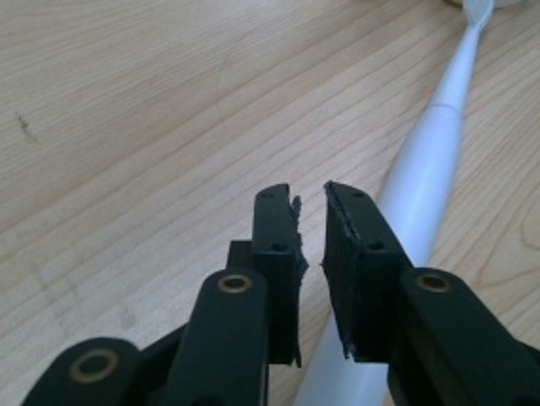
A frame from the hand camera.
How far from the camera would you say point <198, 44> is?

203 millimetres

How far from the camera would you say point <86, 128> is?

183 millimetres

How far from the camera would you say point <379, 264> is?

76 millimetres

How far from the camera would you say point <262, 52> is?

203 millimetres

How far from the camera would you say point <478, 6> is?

202 millimetres

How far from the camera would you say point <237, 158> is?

180 millimetres

